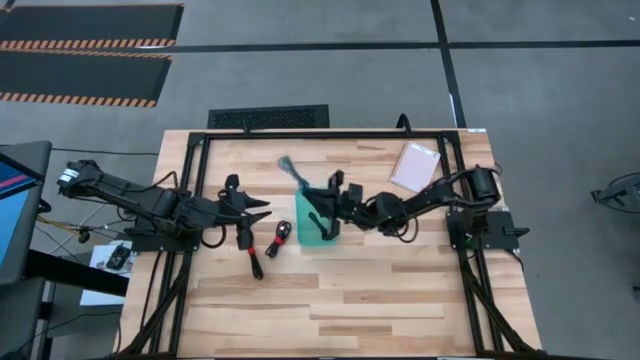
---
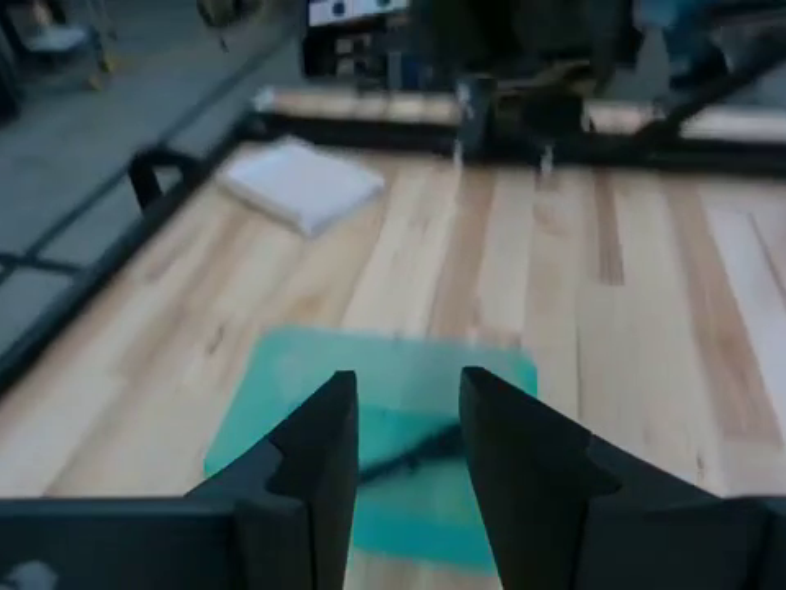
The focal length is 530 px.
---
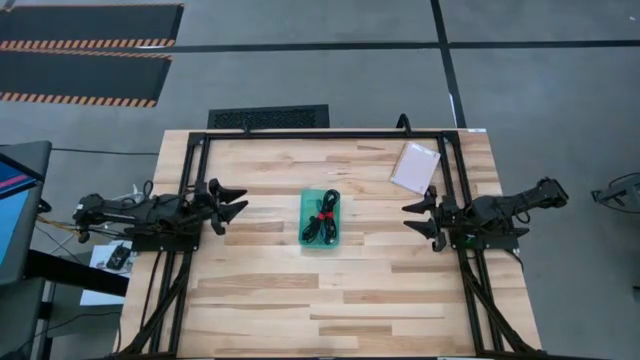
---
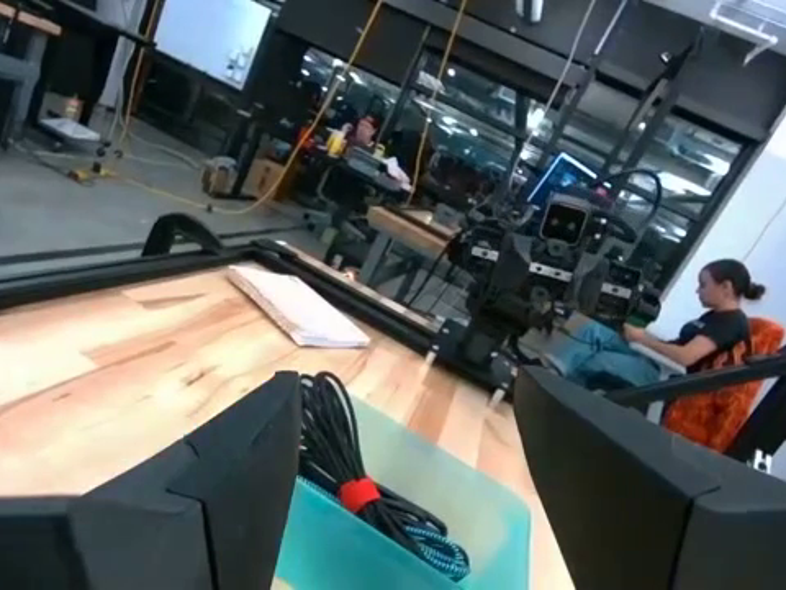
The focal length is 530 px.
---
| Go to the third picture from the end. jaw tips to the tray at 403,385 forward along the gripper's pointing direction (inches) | 10.6 |
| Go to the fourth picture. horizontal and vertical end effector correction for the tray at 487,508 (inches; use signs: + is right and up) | (+3.2, -8.5) |
